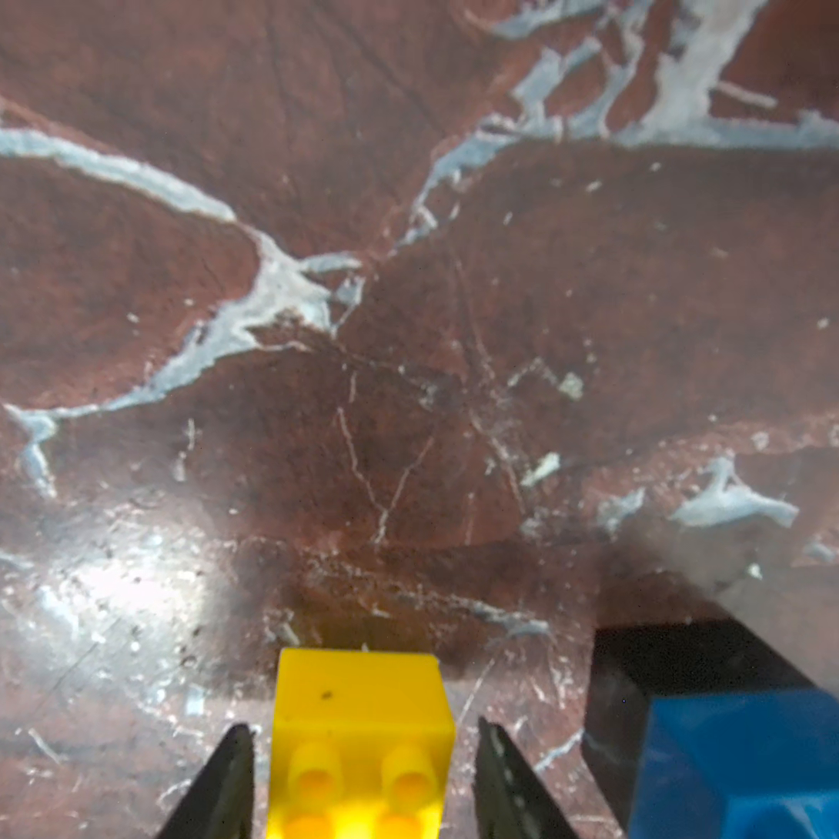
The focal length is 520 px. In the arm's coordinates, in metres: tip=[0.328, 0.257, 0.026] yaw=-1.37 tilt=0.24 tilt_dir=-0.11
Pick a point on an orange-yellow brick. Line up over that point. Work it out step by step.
Orange-yellow brick: pixel (362, 716)
Spot straight below the gripper: (367, 748)
Error right in the image ≈ -0.002 m
Error up in the image ≈ 0.012 m
Image right, in the arm's axes = (cos(yaw), sin(yaw)) = (cos(-1.37), sin(-1.37)) = (0.199, -0.980)
Image up, in the arm's axes = (-sin(yaw), cos(yaw)) = (0.980, 0.199)
Move = error right × image right + error up × image up = -0.002 × (0.199, -0.980) + 0.012 × (0.980, 0.199) = (0.011, 0.004) m
Goal = tip + move = (0.328, 0.257) + (0.011, 0.004) = (0.339, 0.261) m
Length of the move = √(0.011² + 0.004²) = 0.012 m
Lined up before moving (within 0.02 m)? 0.012 < 0.02, so yes
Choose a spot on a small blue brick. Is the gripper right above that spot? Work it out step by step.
Small blue brick: pixel (783, 813)
Spot straight below the gripper: (367, 748)
Error right in the image ≈ 0.058 m
Error up in the image ≈ 0.008 m, after correcting for the viewing angle (in raw pixels, the point is below the landing spot)
Image right, in the arm's axes = (cos(yaw), sin(yaw)) = (cos(-1.37), sin(-1.37)) = (0.199, -0.980)
Image up, in the arm's axes = (-sin(yaw), cos(yaw)) = (0.980, 0.199)
Move = error right × image right + error up × image up = 0.058 × (0.199, -0.980) + 0.008 × (0.980, 0.199) = (0.019, -0.055) m
Goal = tip + move = (0.328, 0.257) + (0.019, -0.055) = (0.347, 0.202) m
Length of the move = √(0.019² + (-0.055)²) = 0.058 m
Lined up (within 0.02 m)? 0.058 ≥ 0.02, so no
